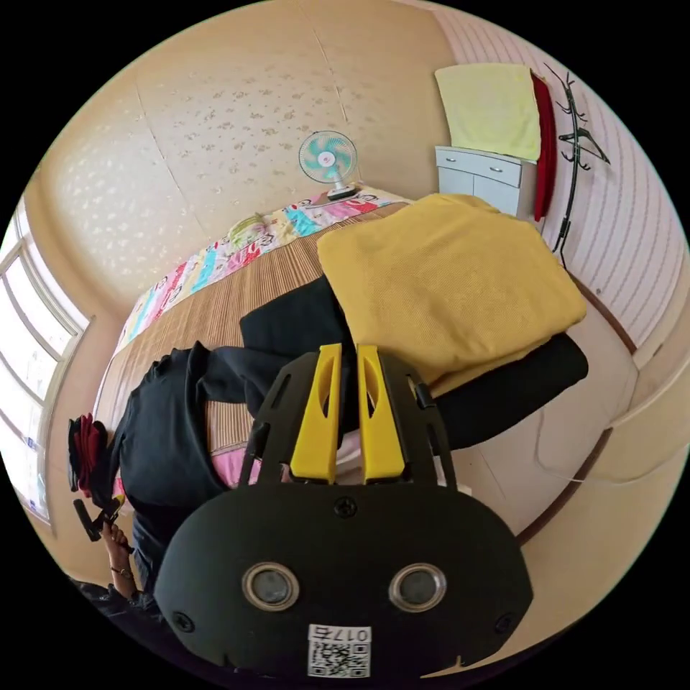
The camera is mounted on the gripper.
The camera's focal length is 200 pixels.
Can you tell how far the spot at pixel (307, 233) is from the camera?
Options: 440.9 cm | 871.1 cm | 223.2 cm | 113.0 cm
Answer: 113.0 cm
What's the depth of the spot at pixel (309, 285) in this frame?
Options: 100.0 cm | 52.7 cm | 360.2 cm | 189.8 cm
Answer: 52.7 cm
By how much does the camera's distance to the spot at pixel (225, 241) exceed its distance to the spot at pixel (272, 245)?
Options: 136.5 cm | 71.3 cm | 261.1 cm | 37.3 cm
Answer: 37.3 cm
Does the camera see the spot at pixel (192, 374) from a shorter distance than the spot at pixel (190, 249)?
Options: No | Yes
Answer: Yes
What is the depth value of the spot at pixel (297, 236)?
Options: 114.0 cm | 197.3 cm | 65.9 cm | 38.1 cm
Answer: 114.0 cm
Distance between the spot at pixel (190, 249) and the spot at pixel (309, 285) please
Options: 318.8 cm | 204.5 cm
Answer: 204.5 cm
